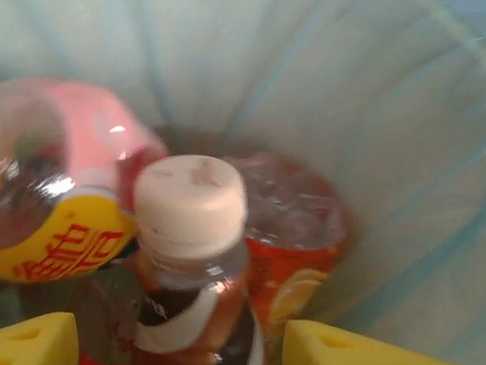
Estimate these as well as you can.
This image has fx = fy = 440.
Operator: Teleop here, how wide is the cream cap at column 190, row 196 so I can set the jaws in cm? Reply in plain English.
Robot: It measures about 3.1 cm.
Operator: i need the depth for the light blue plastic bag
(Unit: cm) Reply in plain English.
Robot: That's 18.6 cm.
